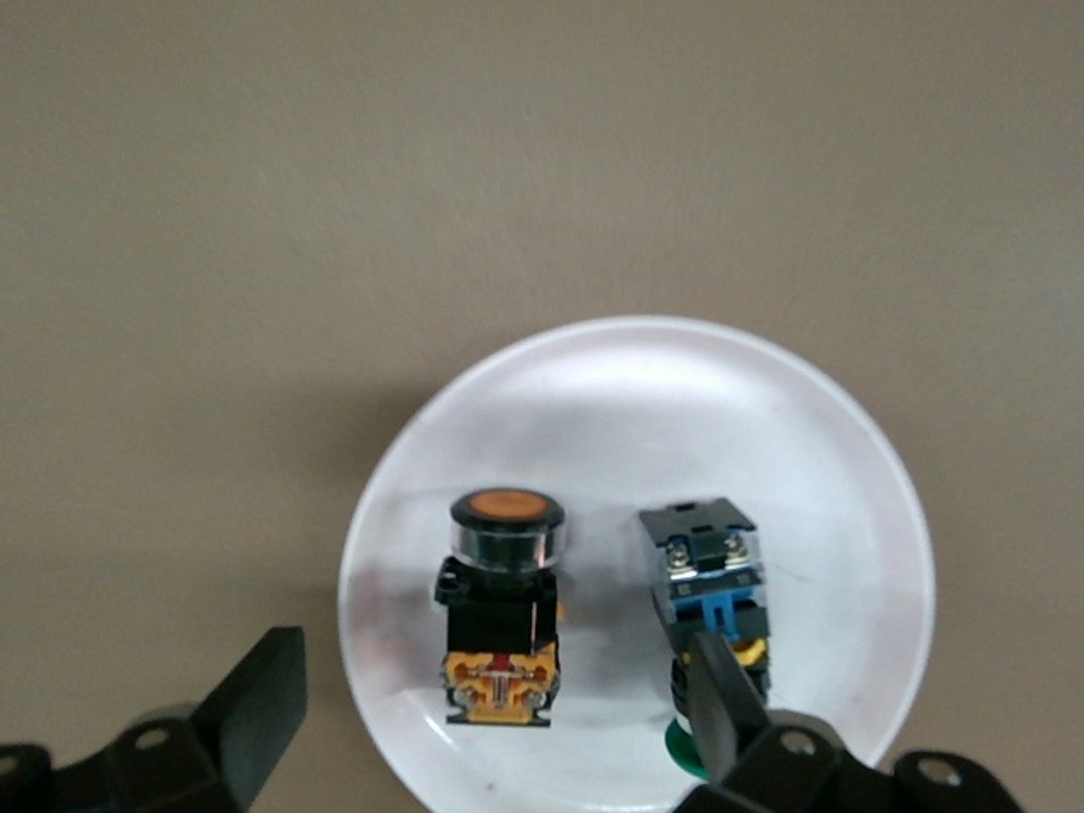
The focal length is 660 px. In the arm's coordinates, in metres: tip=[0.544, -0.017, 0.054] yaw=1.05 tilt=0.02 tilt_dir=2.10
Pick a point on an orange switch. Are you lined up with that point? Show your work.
Orange switch: at (502, 607)
Spot straight below the gripper: (506, 609)
Error right in the picture ≈ -0.001 m
Error up in the picture ≈ 0.000 m
Picture right, in the arm's axes = (cos(yaw), sin(yaw)) = (cos(1.05), sin(1.05)) = (0.498, 0.867)
Picture up, in the arm's axes = (-sin(yaw), cos(yaw)) = (-0.867, 0.498)
Move = error right * picture right + error up * picture up = -0.001 * (0.498, 0.867) + 0.000 * (-0.867, 0.498) = (0.000, -0.001) m
New position = tip + move = (0.544, -0.017) + (0.000, -0.001) = (0.544, -0.018) m
Distance to move = sqrt(0.000^2 + (-0.001)^2) = 0.001 m
Lined up (within 0.02 m)? 0.001 < 0.02, so yes
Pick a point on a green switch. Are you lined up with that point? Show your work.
Green switch: at (712, 610)
Spot straight below the gripper: (506, 609)
Error right in the picture ≈ 0.058 m
Error up in the picture ≈ -0.001 m
Picture right, in the arm's axes = (cos(yaw), sin(yaw)) = (cos(1.05), sin(1.05)) = (0.498, 0.867)
Picture up, in the arm's axes = (-sin(yaw), cos(yaw)) = (-0.867, 0.498)
Move = error right * picture right + error up * picture up = 0.058 * (0.498, 0.867) + (-0.001) * (-0.867, 0.498) = (0.030, 0.050) m
New position = tip + move = (0.544, -0.017) + (0.030, 0.050) = (0.574, 0.033) m
Distance to move = sqrt(0.030^2 + 0.050^2) = 0.058 m
Lined up (within 0.02 m)? 0.058 >= 0.02, so no
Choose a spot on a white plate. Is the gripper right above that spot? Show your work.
White plate: at (813, 441)
Spot straight below the gripper: (506, 609)
Error right in the picture ≈ 0.097 m
Error up in the picture ≈ 0.043 m
Picture right, in the arm's axes = (cos(yaw), sin(yaw)) = (cos(1.05), sin(1.05)) = (0.498, 0.867)
Picture up, in the arm's axes = (-sin(yaw), cos(yaw)) = (-0.867, 0.498)
Move = error right * picture right + error up * picture up = 0.097 * (0.498, 0.867) + 0.043 * (-0.867, 0.498) = (0.011, 0.106) m
New position = tip + move = (0.544, -0.017) + (0.011, 0.106) = (0.555, 0.089) m
Distance to move = sqrt(0.011^2 + 0.106^2) = 0.107 m
Lined up (within 0.02 m)? 0.107 >= 0.02, so no
